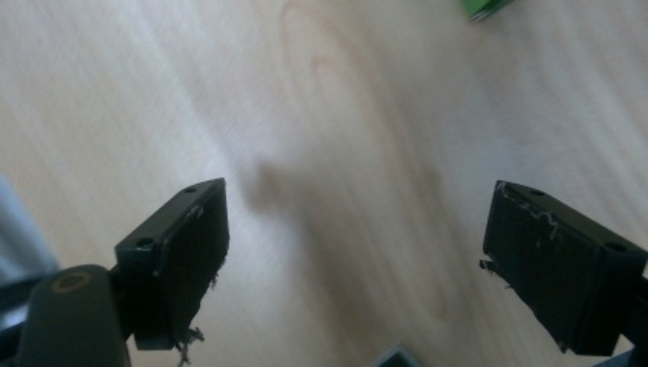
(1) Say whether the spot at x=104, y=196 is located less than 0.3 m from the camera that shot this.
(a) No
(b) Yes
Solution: b
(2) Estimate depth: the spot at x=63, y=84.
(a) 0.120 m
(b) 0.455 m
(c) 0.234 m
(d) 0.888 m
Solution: a
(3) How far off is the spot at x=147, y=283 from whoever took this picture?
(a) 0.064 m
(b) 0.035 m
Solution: a
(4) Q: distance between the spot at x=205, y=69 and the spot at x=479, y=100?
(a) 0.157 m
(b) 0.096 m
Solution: b
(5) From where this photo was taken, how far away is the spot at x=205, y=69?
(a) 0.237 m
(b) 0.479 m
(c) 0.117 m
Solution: c
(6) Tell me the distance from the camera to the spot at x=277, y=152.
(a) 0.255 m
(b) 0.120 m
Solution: b
